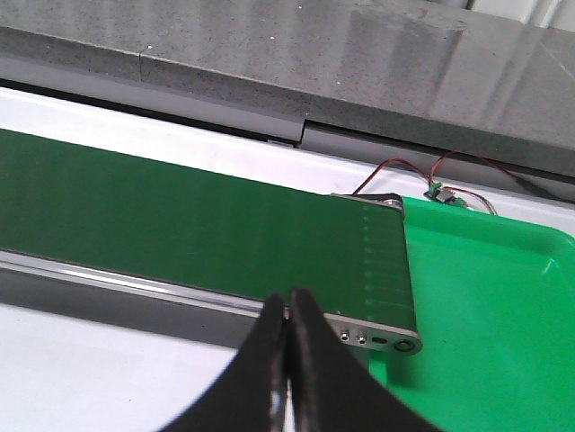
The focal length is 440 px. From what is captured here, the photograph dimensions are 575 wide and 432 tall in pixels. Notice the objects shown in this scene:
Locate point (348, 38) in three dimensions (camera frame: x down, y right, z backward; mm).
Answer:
(-285, 108, -759)

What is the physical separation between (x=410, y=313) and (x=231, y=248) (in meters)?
0.156

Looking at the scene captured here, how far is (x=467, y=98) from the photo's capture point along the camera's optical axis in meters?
0.643

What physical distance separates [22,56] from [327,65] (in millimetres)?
416

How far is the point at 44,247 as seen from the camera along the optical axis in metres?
0.346

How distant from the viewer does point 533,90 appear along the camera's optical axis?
0.709 meters

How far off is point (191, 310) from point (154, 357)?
0.177 feet

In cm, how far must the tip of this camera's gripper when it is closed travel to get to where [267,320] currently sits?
2.4

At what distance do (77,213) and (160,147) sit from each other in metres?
0.227

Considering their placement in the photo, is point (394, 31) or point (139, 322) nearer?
point (139, 322)

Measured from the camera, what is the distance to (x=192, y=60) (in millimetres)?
585

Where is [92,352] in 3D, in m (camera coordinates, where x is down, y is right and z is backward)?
(0.119, -0.156, -0.361)

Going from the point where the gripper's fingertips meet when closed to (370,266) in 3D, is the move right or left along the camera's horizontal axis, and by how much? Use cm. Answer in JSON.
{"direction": "right", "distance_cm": 7.2}

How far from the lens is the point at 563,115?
65.1 cm

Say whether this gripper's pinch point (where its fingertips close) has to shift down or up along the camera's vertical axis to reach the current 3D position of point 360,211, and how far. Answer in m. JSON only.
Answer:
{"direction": "up", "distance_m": 0.026}

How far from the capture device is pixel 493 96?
2.171ft

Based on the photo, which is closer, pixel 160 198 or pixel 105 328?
pixel 105 328

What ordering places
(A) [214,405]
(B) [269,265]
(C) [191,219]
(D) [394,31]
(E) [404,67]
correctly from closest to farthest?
1. (A) [214,405]
2. (B) [269,265]
3. (C) [191,219]
4. (E) [404,67]
5. (D) [394,31]

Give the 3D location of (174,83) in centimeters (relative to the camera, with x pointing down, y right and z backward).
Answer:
(-16.1, -14.5, -58.8)

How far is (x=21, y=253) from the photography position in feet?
1.111

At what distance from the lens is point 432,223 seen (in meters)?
0.536

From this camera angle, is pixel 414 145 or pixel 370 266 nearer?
pixel 370 266

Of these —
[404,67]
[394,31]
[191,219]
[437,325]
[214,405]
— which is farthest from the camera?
[394,31]

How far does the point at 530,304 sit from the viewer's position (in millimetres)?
477

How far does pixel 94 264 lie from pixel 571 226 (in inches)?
23.23

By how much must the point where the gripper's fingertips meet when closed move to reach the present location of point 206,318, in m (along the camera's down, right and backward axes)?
(0.060, -0.067, -0.246)

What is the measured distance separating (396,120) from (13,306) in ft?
1.542
